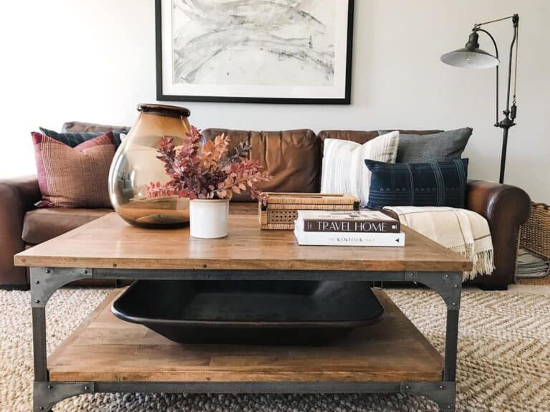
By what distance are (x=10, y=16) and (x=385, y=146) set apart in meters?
2.51

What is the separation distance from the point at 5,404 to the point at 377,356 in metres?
0.94

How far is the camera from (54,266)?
792mm

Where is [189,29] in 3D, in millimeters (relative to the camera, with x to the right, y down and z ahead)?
(-565, -1168, 2547)

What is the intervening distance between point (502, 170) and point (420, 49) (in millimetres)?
970

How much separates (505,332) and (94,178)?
1.94m

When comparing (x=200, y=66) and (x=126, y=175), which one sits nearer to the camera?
(x=126, y=175)

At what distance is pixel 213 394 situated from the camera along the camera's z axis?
106cm

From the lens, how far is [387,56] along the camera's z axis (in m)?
2.62

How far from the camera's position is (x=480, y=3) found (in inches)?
102

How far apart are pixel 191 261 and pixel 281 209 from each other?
1.29 ft

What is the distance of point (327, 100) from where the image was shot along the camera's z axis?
2625 millimetres

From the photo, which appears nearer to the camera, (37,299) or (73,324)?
(37,299)

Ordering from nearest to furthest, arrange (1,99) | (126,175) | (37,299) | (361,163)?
(37,299), (126,175), (361,163), (1,99)

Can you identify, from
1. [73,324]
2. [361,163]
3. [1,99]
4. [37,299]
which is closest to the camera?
[37,299]

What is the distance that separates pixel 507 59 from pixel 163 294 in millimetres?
2721

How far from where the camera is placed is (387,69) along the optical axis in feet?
8.63

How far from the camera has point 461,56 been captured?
2.21 metres

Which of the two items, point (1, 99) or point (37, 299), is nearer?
point (37, 299)

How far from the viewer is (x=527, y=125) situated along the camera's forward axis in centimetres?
265

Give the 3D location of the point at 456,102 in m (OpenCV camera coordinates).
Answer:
(1.25, -0.71, 2.65)

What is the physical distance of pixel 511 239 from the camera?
1860 mm

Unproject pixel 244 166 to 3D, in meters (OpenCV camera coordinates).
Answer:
(-0.08, -0.10, 0.96)
